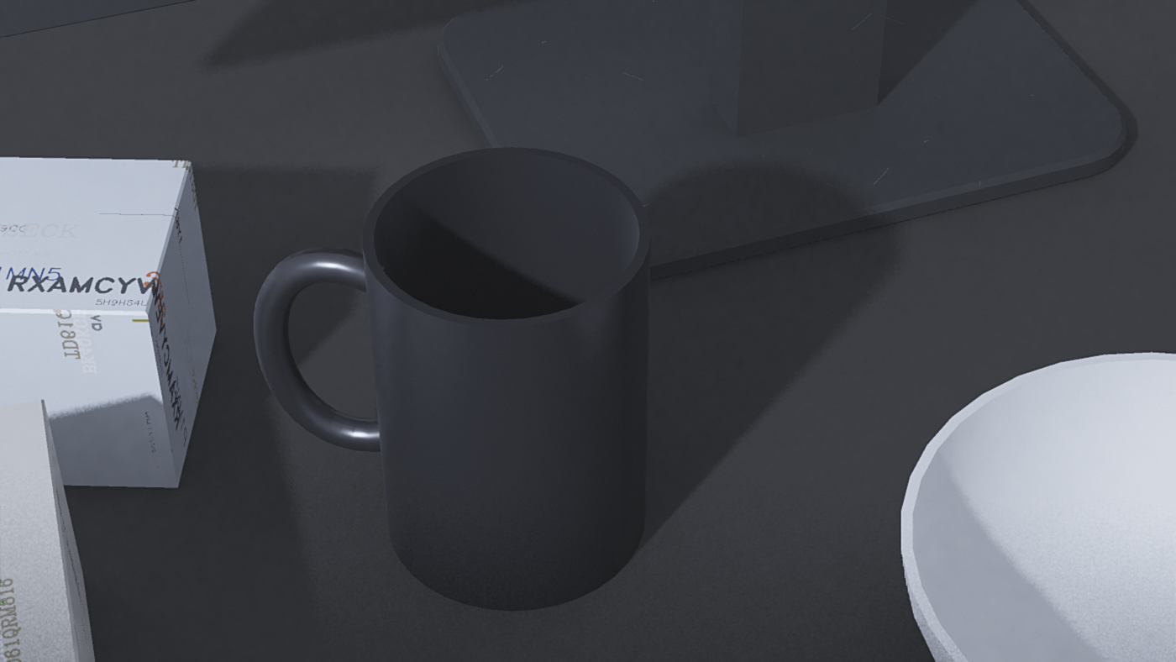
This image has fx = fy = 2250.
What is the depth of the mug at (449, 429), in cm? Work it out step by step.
Actual span: about 12.7 cm
Opposite edges: (446, 596), (454, 154)
Span in the image = sqrt((454 - 446)^2 + (596 - 154)^2) = 442 px
Distance = focal length * actual span / span in the image = 2250 * 12.7 / 442 = 64.6 cm
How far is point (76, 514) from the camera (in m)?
0.676
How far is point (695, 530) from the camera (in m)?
0.670
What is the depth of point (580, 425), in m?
0.606
